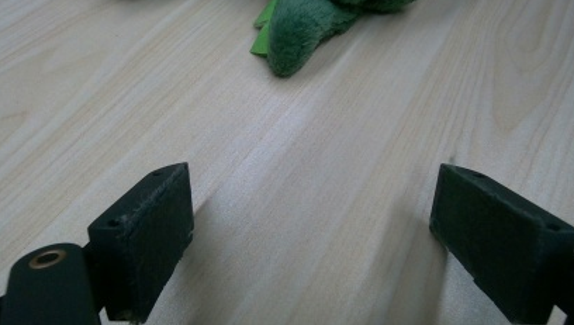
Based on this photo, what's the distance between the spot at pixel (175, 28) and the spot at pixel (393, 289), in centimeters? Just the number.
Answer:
14.7
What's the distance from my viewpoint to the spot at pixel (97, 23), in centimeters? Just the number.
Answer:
15.0
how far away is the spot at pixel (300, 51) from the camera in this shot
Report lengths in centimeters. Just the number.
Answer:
12.7
